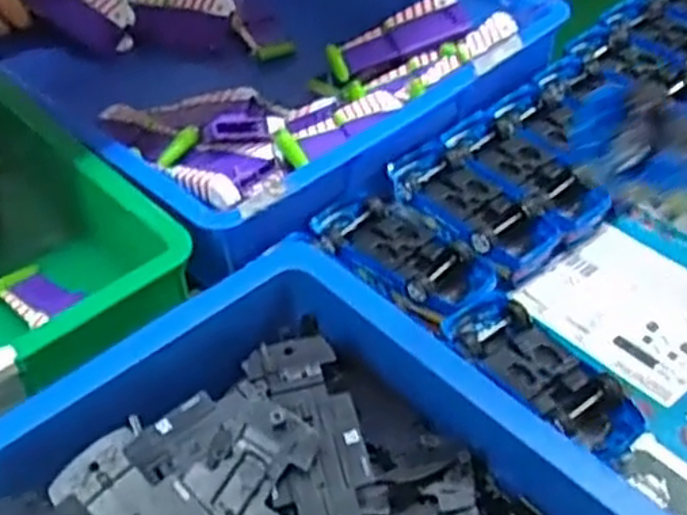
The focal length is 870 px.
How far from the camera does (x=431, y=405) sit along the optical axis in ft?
1.404

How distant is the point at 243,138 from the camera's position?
62.8cm

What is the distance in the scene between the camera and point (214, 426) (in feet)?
1.375

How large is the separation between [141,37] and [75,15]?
6.4cm

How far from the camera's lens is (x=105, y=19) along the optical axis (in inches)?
33.35

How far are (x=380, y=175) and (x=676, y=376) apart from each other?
0.248 metres

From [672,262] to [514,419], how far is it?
27.0cm

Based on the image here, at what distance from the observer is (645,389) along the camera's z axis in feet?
1.750

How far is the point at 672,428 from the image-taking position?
51.3 cm

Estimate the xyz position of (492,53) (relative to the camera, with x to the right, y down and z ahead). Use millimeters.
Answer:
(115, -152, 687)

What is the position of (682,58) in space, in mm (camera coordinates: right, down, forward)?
(279, -159, 738)

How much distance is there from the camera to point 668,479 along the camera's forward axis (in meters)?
0.489

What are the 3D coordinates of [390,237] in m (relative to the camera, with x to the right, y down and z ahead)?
(0.034, -0.011, 0.609)

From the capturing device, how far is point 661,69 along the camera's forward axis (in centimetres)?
73.1

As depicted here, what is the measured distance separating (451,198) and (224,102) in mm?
223

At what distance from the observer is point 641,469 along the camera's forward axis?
1.615 feet

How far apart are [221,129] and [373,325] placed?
9.60 inches

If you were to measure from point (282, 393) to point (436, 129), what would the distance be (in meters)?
0.306
